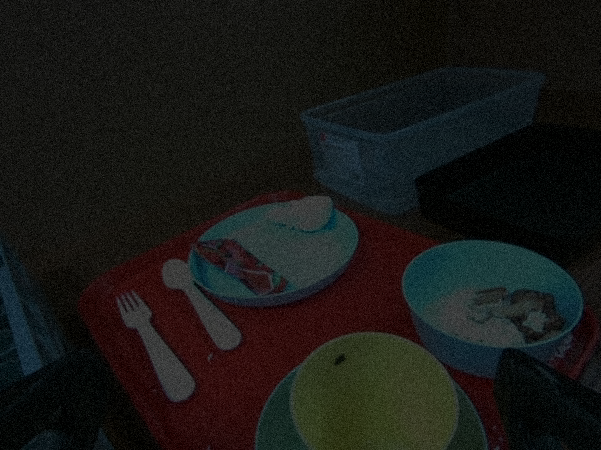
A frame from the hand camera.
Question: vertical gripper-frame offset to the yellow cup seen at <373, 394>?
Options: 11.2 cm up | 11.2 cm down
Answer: 11.2 cm down

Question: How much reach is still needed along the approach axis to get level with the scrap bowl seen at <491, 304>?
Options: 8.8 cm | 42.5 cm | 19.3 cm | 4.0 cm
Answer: 19.3 cm

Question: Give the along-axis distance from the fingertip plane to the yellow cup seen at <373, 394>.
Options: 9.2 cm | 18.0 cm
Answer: 9.2 cm

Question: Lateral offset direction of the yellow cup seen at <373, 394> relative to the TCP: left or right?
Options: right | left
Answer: right

